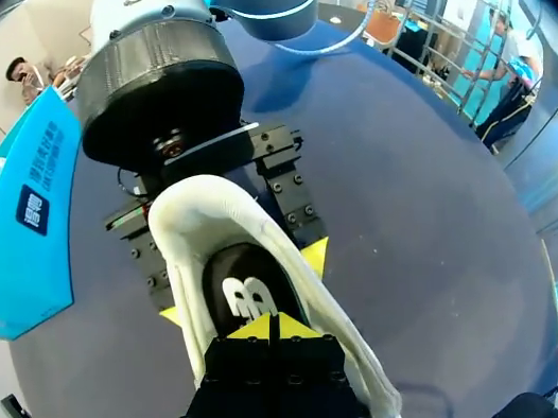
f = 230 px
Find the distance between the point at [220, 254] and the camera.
The depth is 13.9 centimetres.
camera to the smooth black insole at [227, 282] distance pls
The depth is 13.5 centimetres.
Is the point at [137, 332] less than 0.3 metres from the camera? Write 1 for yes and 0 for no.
1
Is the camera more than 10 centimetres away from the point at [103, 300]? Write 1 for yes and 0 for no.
1
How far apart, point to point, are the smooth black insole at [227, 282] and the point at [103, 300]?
roughly 16.4 centimetres
